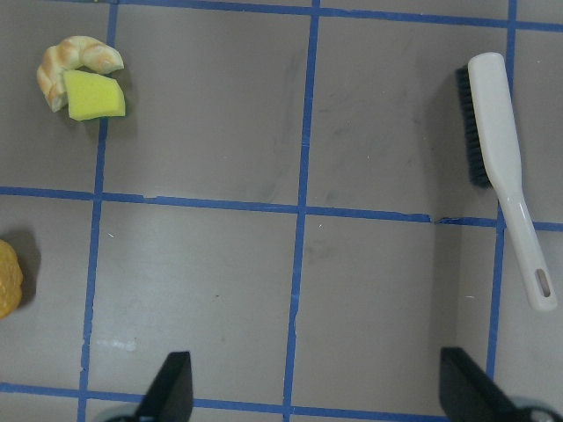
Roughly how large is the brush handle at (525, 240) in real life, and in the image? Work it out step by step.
True size ≈ 12.2 cm
Endpoints: (512, 194), (546, 311)
Size in the image = √((546 - 512)² + (311 - 194)²) = 122 px
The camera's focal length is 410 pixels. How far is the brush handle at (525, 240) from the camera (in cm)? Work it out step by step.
Depth = focal length · true size / size in the image = 410 · 12.2 / 122 = 41.0 cm
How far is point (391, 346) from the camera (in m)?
0.483
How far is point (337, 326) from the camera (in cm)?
48.4
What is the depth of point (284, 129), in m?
0.485
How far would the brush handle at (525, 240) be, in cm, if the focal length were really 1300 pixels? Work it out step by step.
Depth = focal length · true size / size in the image = 1300 · 12.2 / 122 = 130.0 cm
